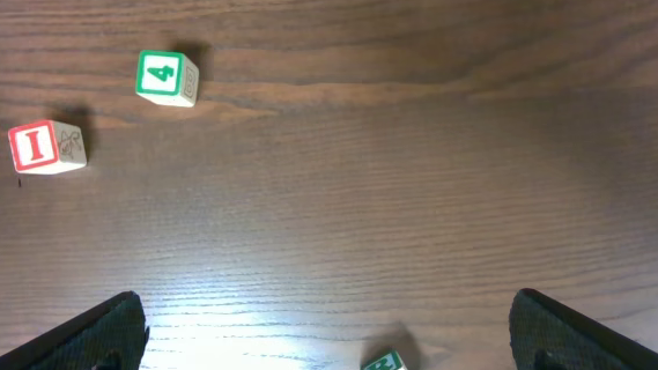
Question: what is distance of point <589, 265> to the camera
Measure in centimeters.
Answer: around 27.1 centimeters

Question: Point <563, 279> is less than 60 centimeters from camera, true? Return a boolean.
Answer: true

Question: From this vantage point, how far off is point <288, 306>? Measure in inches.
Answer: around 10.6 inches

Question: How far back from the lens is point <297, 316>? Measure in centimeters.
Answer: around 26.9 centimeters

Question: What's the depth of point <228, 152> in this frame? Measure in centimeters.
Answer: around 27.2 centimeters

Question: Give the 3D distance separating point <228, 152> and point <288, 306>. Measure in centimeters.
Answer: around 12.0 centimeters

